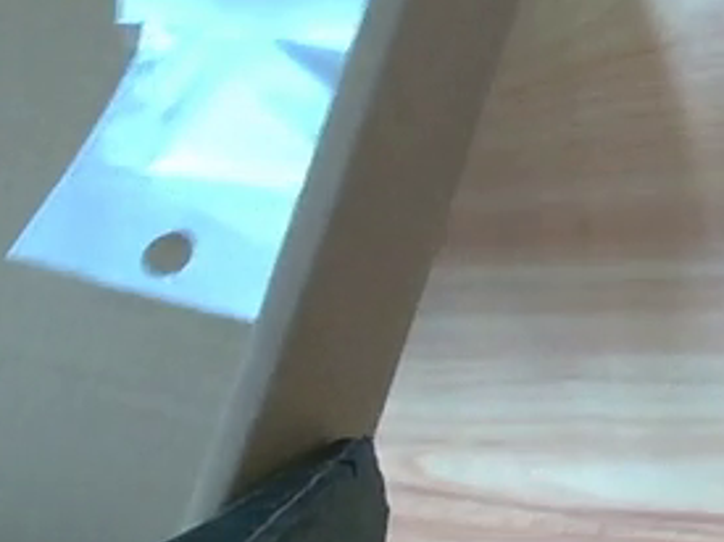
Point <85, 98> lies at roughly 20.5 centimetres from the camera.
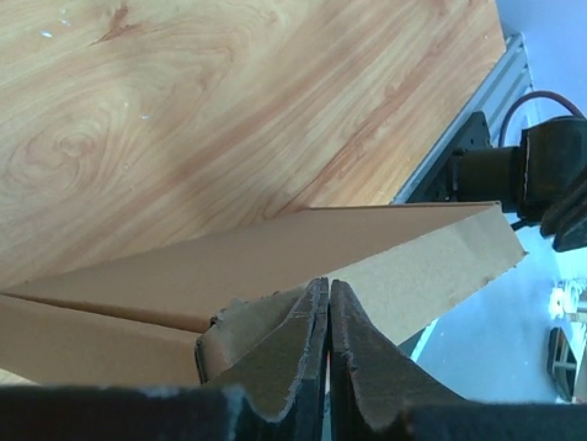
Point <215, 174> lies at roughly 30.0 centimetres from the camera.
